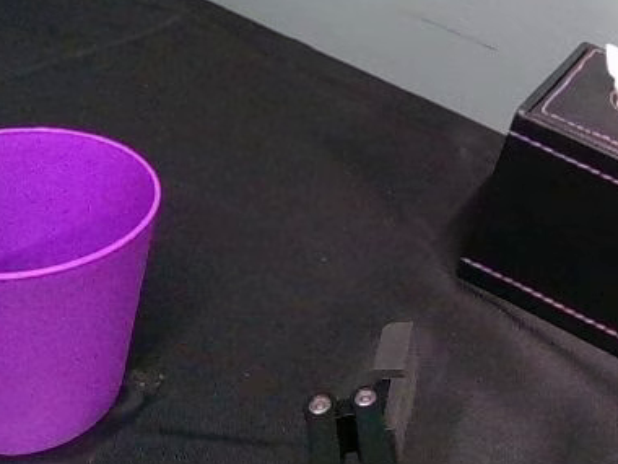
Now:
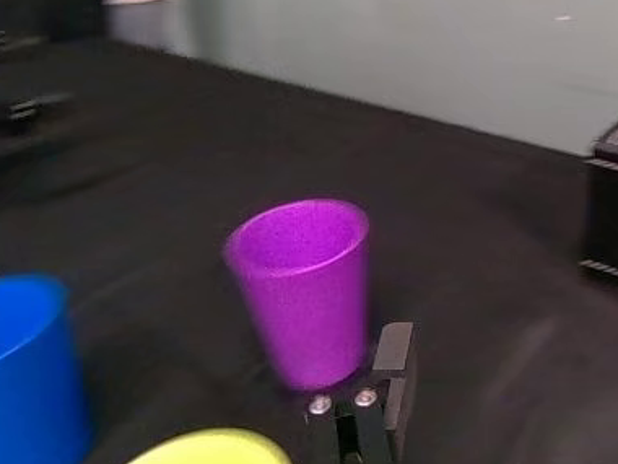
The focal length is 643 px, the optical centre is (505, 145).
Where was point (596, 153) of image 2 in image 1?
[518, 124]
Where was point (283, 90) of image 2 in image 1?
out of view
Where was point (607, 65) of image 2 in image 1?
[469, 4]
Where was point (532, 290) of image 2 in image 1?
[391, 293]
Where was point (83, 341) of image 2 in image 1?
out of view
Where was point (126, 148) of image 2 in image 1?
out of view
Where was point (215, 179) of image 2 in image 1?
out of view
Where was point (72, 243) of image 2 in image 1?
out of view
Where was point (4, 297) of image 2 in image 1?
out of view
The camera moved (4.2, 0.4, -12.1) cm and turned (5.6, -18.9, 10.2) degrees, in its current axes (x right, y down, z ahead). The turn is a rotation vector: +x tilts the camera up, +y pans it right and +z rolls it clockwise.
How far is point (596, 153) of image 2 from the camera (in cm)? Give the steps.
Match in image 1: (518, 124)
Lens distortion: small
Without the rotation = (518, 124) rotated by (-5.6, 18.9, -10.2) degrees = (740, 166)
Shift in x = 740 − 596 = 144 px
Pixels from centre = 740 − 505 = 235 px
Depth = (focal length × move right − pixels from centre × move ahead) ÷ shift = (643 × 4.2 − 235 × (-12.1)) ÷ 144 = (2700.6 − (-2843.5)) ÷ 144 = 5544.1 ÷ 144 = 38.5 cm
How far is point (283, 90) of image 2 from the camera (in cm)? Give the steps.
Match in image 1: out of view, so can't triangulate
Depth by eye ≈ 71.9 cm
